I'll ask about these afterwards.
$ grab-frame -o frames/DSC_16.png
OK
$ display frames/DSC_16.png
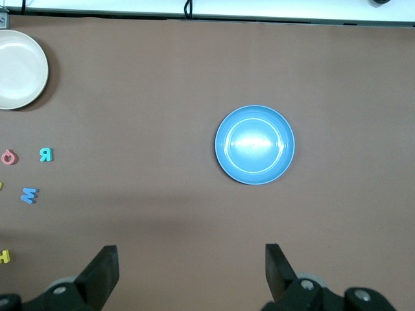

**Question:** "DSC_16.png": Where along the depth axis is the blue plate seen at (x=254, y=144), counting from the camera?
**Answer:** 25.0 in

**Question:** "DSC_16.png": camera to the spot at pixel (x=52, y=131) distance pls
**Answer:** 25.1 in

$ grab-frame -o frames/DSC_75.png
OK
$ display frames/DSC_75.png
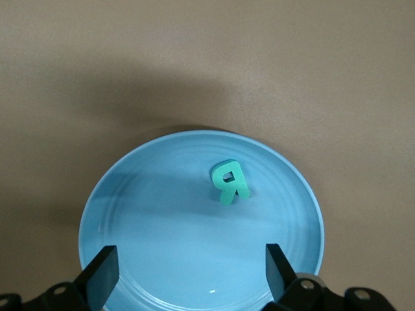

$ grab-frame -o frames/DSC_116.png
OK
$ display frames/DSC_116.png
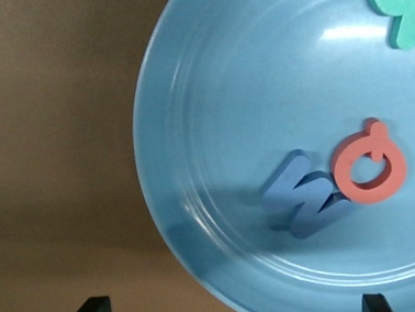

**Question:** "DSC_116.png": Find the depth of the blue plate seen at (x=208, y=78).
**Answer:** 7.0 in

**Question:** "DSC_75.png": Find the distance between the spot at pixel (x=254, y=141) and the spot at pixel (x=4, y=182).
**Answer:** 8.2 in

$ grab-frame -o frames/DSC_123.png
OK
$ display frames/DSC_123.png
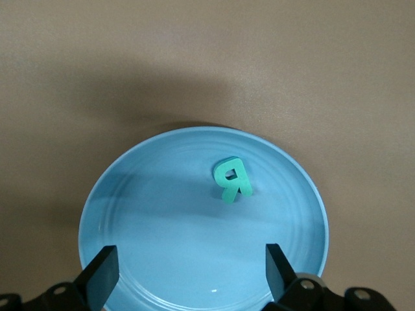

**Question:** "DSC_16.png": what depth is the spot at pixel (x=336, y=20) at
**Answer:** 25.7 in

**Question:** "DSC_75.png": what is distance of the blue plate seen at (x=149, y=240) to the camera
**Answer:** 8.6 in

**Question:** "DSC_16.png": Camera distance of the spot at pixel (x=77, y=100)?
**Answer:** 25.2 in

